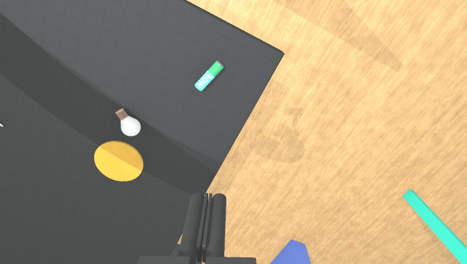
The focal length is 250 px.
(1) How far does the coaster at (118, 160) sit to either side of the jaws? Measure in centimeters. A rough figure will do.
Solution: Maybe 19cm left.
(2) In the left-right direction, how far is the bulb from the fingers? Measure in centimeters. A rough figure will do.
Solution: My estimate is 15cm left.
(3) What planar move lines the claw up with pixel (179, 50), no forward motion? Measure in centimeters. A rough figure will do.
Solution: I'd say 7cm left and 4cm up.
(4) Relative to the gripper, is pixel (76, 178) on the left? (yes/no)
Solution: yes
